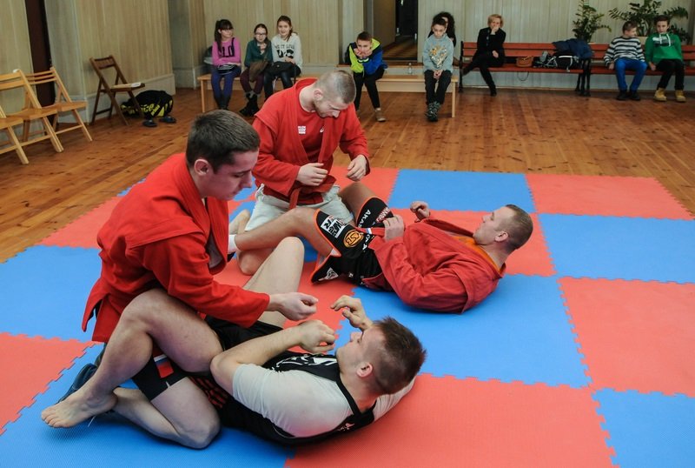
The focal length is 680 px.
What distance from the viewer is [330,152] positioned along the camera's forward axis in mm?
4059

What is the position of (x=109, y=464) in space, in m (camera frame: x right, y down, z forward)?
(-0.79, 0.76, 2.26)

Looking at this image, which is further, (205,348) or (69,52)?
(69,52)

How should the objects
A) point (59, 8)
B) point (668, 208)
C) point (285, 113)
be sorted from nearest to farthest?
point (285, 113) → point (668, 208) → point (59, 8)

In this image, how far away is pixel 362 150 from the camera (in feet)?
13.6

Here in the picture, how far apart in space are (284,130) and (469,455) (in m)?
2.19

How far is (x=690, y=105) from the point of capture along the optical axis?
945cm

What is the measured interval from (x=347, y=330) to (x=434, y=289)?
1.50 feet

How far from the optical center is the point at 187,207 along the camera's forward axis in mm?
2203

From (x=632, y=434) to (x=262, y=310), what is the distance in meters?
1.39

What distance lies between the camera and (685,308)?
11.0ft

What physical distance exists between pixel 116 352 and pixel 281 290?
27.9 inches

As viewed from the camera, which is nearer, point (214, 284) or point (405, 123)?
point (214, 284)

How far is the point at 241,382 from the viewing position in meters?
2.17

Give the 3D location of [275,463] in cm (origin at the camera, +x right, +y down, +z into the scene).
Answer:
(-24, 77, 229)

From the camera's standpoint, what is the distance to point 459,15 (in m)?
11.1

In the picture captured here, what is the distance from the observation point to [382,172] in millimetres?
5906

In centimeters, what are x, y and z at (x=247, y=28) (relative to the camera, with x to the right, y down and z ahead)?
(-169, -346, 1147)

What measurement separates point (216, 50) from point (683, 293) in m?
7.23

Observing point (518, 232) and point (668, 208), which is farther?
point (668, 208)

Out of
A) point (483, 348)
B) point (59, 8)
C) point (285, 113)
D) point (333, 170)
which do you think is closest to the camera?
point (483, 348)

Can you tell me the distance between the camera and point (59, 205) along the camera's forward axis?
197 inches

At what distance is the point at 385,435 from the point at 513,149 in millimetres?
4993
